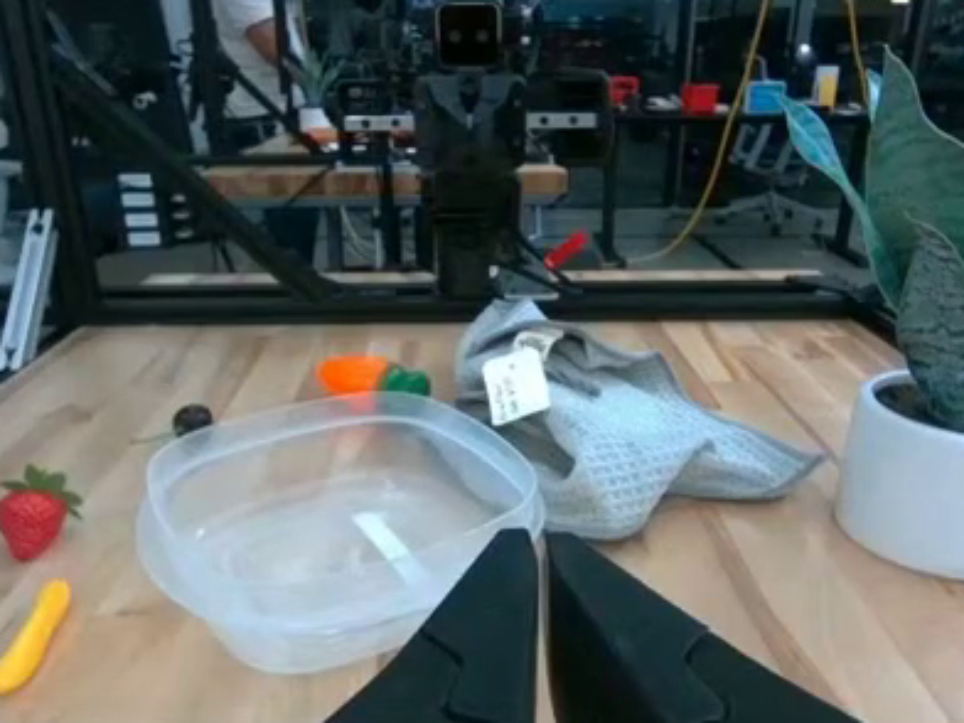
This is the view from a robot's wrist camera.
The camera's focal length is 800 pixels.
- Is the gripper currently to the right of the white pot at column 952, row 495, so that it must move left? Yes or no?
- no
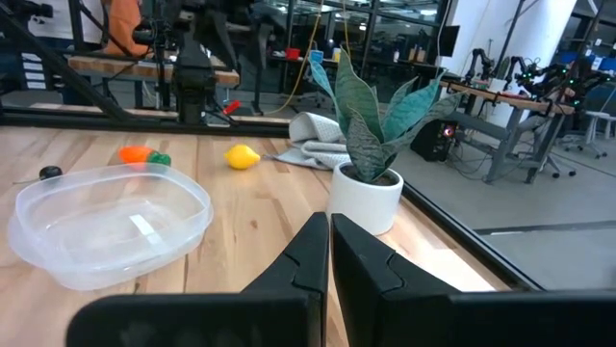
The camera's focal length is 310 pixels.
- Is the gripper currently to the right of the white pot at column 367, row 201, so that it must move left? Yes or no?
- no
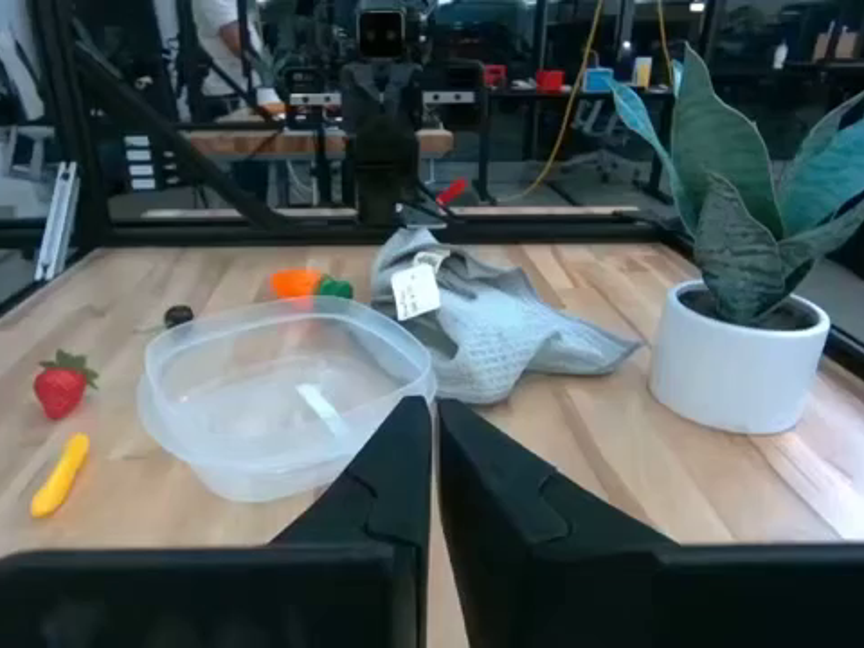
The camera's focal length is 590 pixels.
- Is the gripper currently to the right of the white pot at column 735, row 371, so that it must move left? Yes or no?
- no
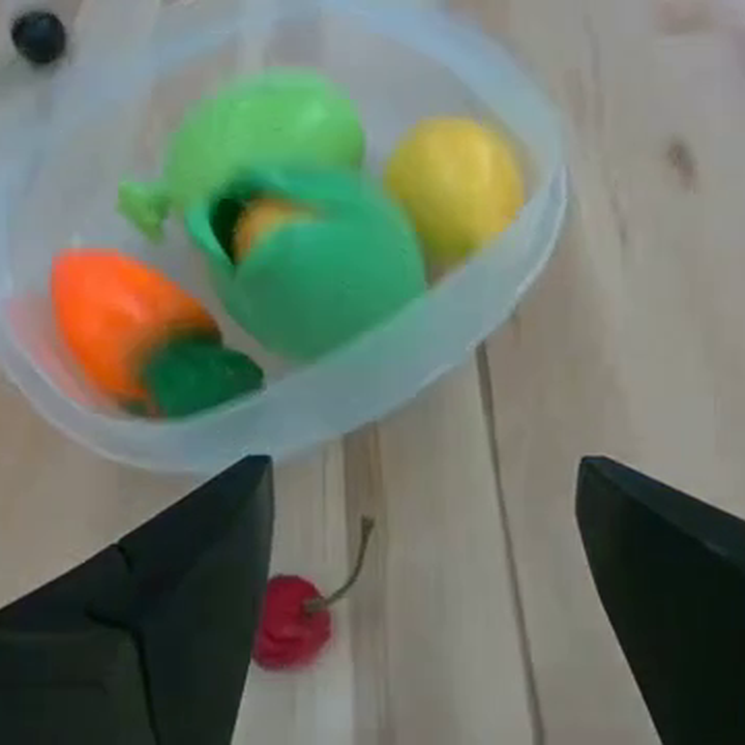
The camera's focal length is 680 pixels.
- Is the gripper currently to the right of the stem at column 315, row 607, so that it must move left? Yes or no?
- yes
